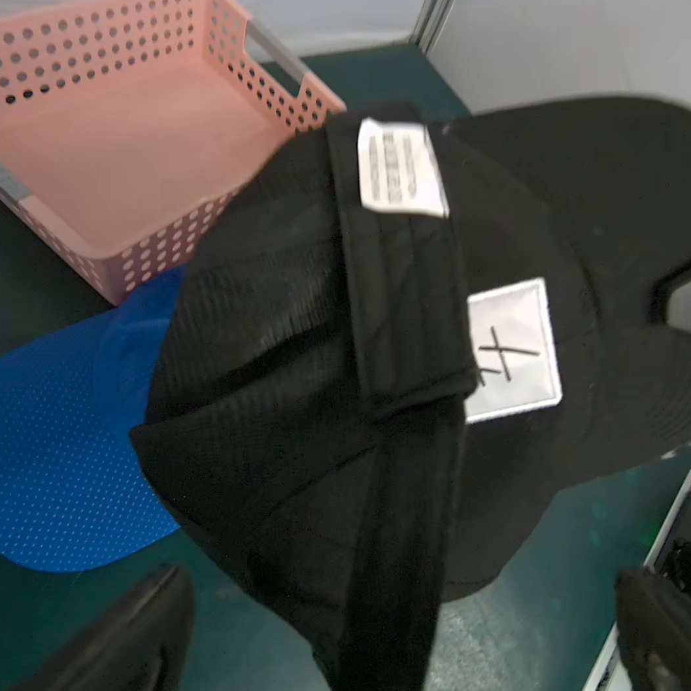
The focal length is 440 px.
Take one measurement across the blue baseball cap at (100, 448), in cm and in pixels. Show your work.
Real size ≈ 16.1 cm
Edge pixels: (43, 337), (150, 543)
Size in the image = √((150 - 43)² + (543 - 337)²) = 232 px
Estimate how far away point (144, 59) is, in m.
0.456
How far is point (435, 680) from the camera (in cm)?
34.4
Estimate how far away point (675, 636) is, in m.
0.076
